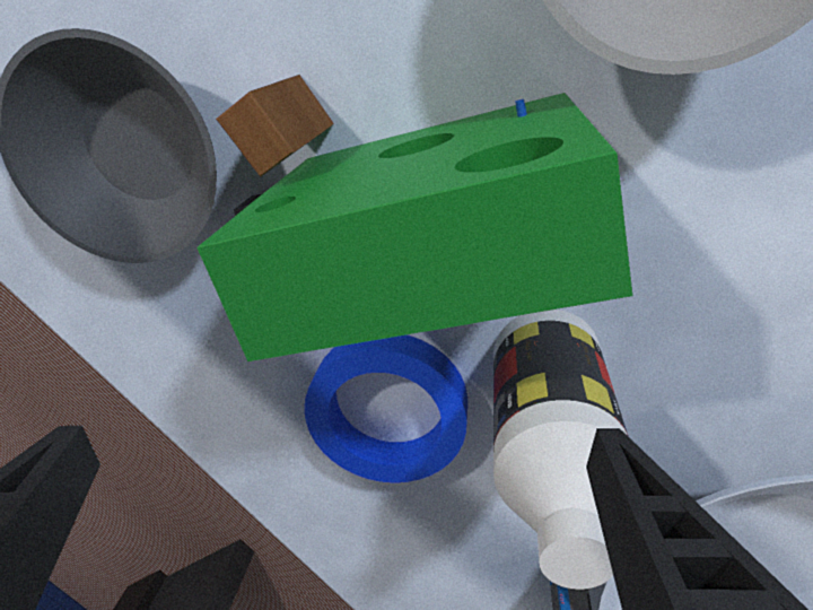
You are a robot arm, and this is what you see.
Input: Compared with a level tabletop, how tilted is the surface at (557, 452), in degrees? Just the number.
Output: 57
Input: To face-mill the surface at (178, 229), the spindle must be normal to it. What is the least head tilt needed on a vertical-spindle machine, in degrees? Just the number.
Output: 56
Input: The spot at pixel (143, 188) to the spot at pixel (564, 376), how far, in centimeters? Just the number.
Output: 27
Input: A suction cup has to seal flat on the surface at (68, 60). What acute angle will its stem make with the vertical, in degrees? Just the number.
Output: 53
